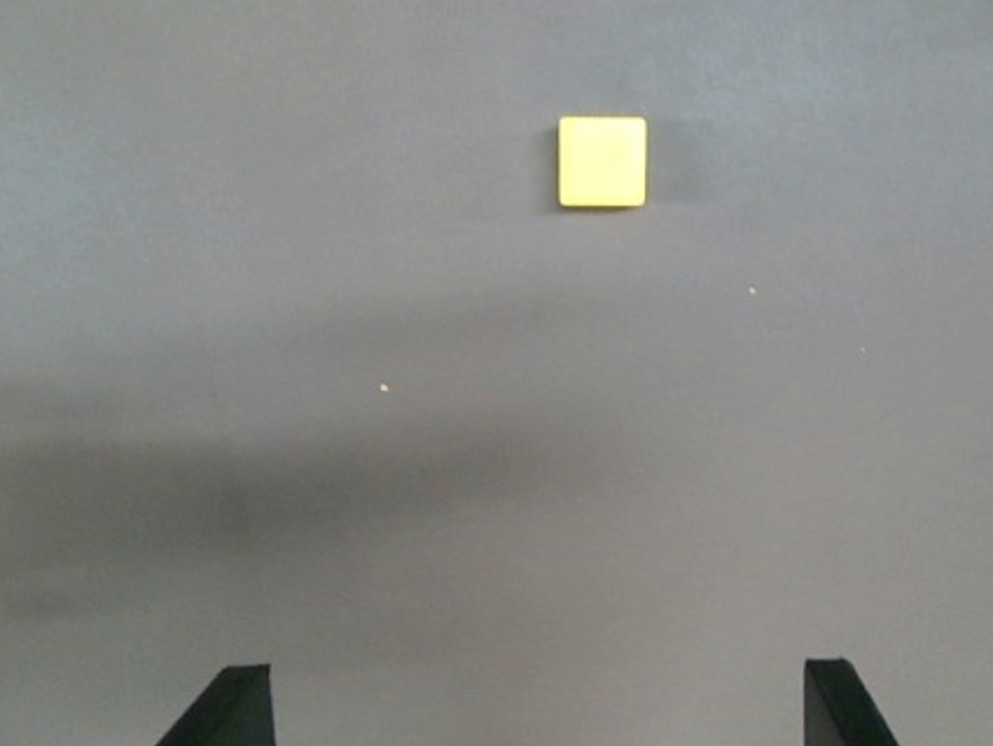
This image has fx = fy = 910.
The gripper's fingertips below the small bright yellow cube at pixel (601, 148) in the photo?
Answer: yes
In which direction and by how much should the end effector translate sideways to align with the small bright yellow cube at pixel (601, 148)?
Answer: 1.6 cm right
